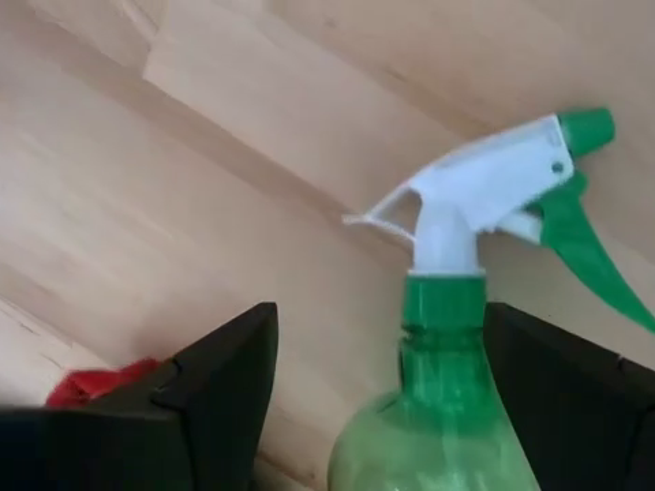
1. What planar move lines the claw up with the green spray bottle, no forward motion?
right: 0.7 in; down: 1.9 in
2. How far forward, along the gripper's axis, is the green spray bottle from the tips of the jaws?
~0.5 in
